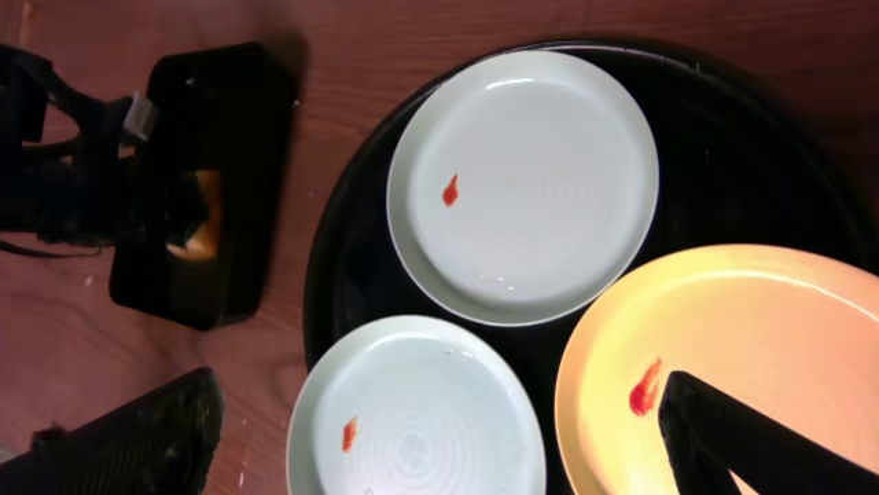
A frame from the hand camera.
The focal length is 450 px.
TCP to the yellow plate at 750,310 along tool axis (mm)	128
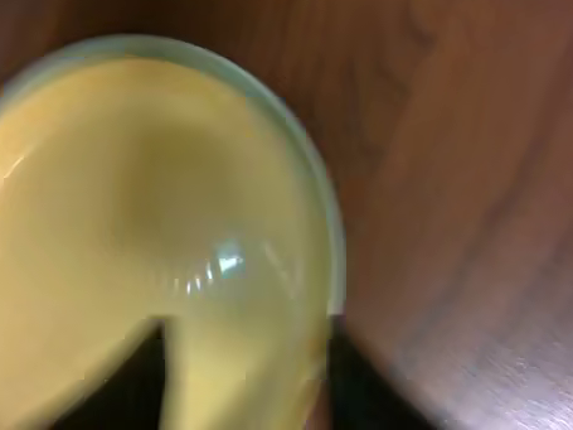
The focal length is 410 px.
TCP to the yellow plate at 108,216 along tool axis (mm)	97
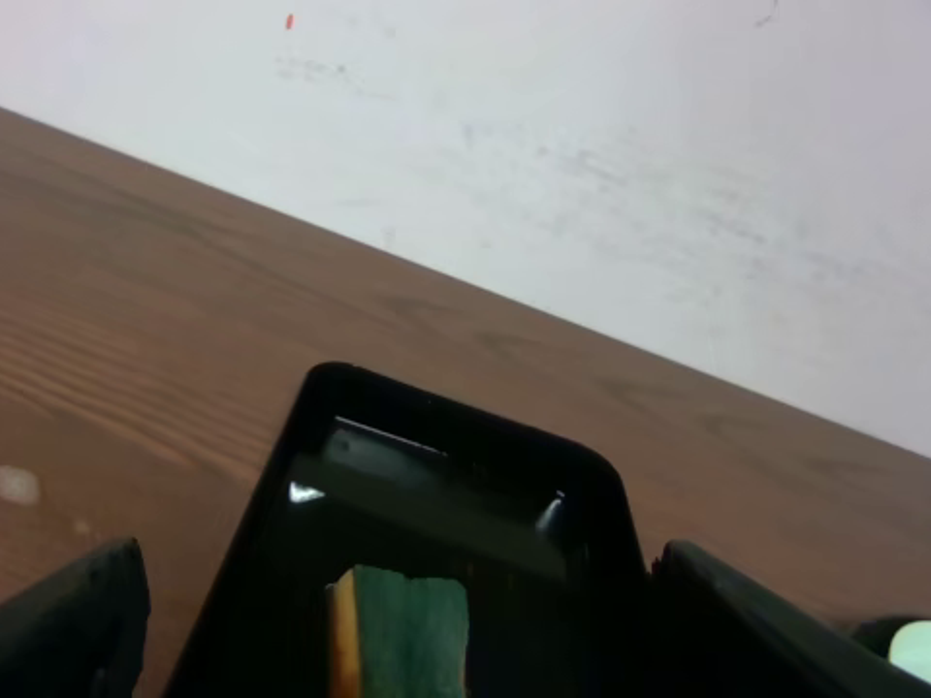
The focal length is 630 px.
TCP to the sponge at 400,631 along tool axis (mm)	99
